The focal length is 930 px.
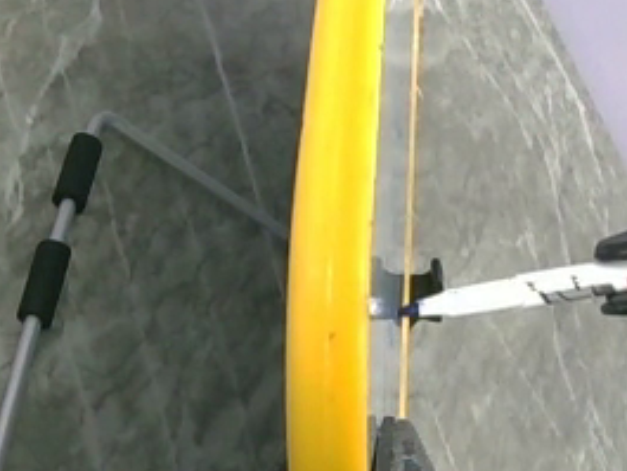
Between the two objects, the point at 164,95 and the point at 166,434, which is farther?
the point at 164,95

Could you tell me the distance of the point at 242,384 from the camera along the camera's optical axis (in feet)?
1.105

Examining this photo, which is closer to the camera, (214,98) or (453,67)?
(214,98)

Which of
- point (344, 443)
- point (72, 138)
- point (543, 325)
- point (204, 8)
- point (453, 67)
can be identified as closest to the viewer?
point (344, 443)

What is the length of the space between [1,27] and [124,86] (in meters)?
0.047

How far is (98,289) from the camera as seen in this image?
1.008 feet

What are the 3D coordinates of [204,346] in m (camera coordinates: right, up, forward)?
(-0.038, -0.040, 0.331)

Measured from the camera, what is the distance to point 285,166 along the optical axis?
15.93 inches

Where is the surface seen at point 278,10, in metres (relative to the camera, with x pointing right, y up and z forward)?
(-0.015, 0.104, 0.448)

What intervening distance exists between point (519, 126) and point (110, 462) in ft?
1.324

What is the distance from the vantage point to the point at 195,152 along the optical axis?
1.202 feet

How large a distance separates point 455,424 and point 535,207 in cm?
20.0

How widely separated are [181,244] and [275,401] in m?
0.067

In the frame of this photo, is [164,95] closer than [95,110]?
No

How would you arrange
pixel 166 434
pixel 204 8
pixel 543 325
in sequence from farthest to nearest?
pixel 543 325 → pixel 204 8 → pixel 166 434

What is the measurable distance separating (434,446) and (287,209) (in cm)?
12.3

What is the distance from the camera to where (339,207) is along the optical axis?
85 millimetres

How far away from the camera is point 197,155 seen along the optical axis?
0.367 metres

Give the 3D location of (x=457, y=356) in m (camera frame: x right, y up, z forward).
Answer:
(0.071, -0.059, 0.447)

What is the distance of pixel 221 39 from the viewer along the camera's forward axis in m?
0.407

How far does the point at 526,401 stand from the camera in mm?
480

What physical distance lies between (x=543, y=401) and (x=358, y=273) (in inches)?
17.15

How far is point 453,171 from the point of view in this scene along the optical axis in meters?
0.513
